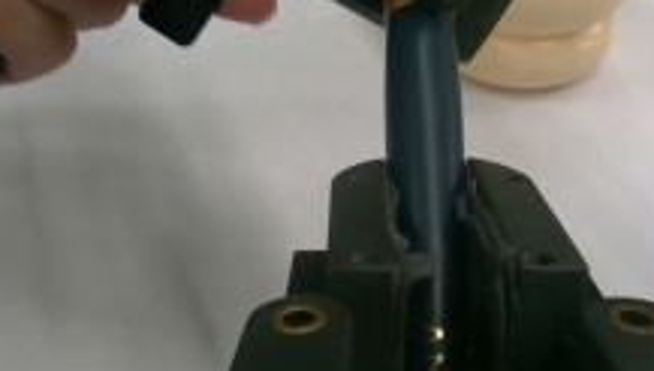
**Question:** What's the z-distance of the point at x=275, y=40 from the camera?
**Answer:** roughly 37.0 centimetres

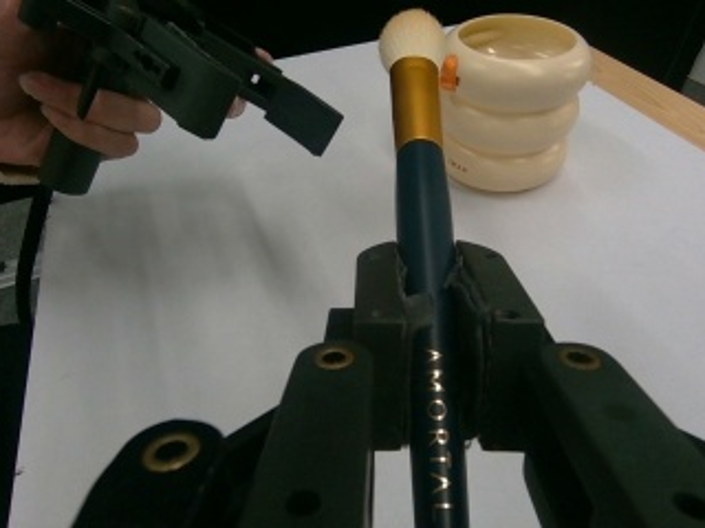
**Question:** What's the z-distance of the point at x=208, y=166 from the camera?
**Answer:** roughly 40.2 centimetres

